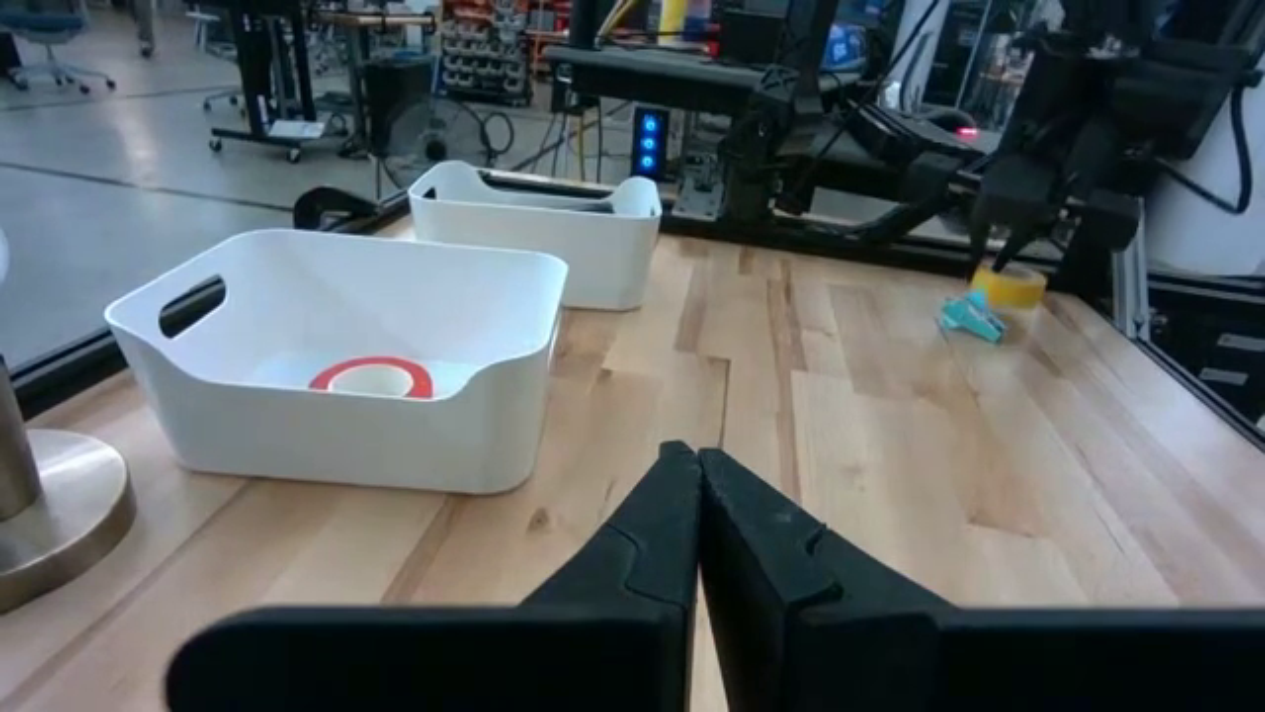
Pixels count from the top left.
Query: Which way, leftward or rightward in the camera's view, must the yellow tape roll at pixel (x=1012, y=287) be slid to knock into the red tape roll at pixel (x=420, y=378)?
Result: leftward
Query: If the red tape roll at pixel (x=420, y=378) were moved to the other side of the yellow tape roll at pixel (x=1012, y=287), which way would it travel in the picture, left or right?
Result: right
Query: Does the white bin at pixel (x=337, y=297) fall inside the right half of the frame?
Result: no
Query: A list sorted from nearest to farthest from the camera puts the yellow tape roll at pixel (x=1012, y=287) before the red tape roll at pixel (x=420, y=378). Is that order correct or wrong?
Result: wrong
